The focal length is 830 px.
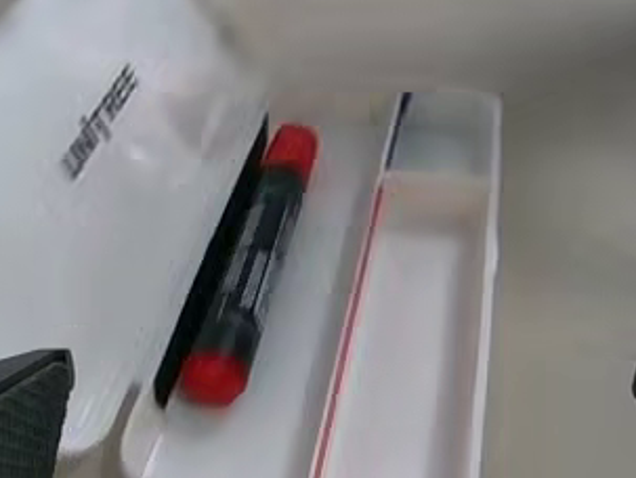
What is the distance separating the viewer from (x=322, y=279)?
0.814 feet

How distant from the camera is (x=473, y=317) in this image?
23.5 centimetres

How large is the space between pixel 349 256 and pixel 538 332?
0.200ft

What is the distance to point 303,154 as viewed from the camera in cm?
27.9

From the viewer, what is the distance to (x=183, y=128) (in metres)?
0.26

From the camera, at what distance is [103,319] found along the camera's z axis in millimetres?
209

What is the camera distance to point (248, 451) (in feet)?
0.65

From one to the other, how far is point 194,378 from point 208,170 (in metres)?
0.08

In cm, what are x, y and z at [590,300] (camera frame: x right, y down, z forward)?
(7.9, 1.8, 24.3)

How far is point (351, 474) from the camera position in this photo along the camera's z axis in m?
0.19

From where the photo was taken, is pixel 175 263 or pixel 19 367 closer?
pixel 19 367

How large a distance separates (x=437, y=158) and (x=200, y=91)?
3.29 inches

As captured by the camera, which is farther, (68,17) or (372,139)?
(372,139)

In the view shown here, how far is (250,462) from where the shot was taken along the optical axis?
19.5 cm

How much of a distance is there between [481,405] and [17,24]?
15.1 cm

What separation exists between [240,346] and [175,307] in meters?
0.03

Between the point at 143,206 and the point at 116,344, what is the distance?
4.5cm

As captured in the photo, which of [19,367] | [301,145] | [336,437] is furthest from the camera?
[301,145]

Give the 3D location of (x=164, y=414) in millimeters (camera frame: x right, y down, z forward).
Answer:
(-39, 45, 207)

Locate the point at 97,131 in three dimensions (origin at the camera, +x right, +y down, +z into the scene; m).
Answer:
(-0.061, -0.029, 0.229)

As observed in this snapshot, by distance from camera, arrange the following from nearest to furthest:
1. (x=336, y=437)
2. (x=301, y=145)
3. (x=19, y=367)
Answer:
(x=19, y=367)
(x=336, y=437)
(x=301, y=145)

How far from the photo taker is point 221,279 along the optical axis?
9.24 inches

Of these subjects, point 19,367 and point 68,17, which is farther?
point 68,17
